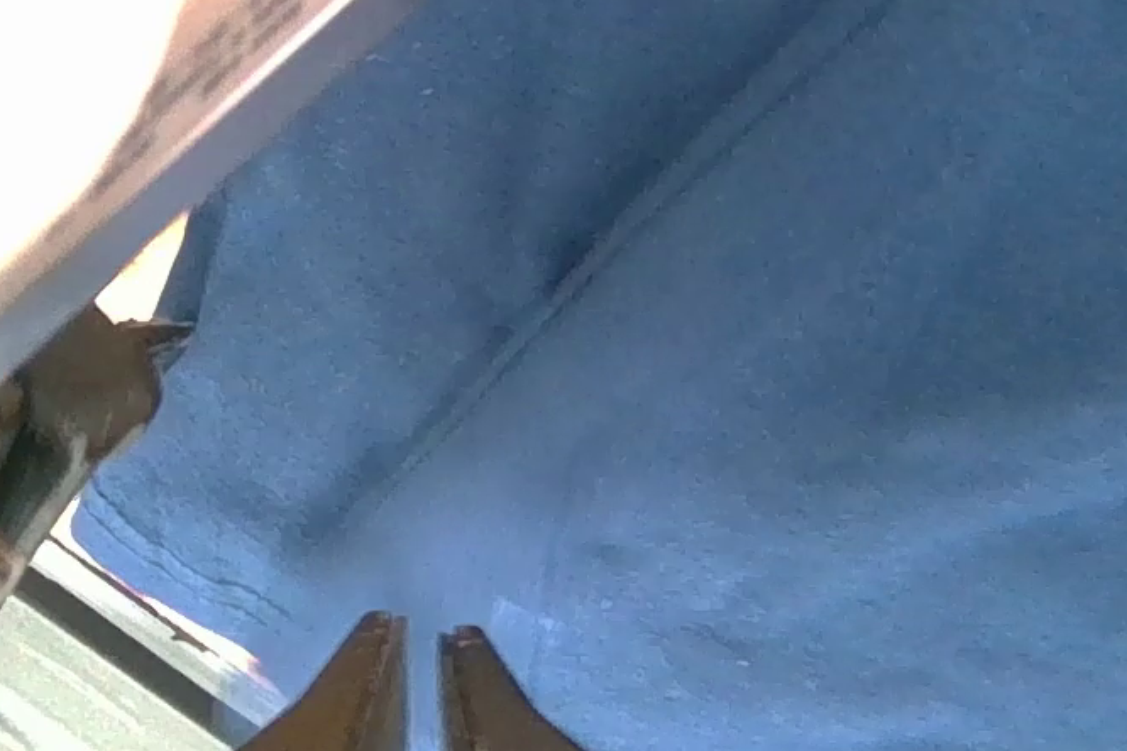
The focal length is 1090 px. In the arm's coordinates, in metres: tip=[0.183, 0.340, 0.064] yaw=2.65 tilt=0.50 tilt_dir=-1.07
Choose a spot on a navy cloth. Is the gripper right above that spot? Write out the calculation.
Navy cloth: pixel (862, 325)
Spot straight below the gripper: (546, 452)
Offset right in the image ≈ 0.045 m
Offset up in the image ≈ 0.032 m
Image right, in the arm's axes = (cos(yaw), sin(yaw)) = (cos(2.65), sin(2.65)) = (-0.882, 0.472)
Image up, in the arm's axes = (-sin(yaw), cos(yaw)) = (-0.472, -0.882)
Move = offset right × image right + offset up × image up = 0.045 × (-0.882, 0.472) + 0.032 × (-0.472, -0.882) = (-0.055, -0.007) m
Goal = tip + move = (0.183, 0.340) + (-0.055, -0.007) = (0.128, 0.333) m
Distance to move = √((-0.055)² + (-0.007)²) = 0.055 m
Lined up (within 0.02 m)? 0.055 ≥ 0.02, so no
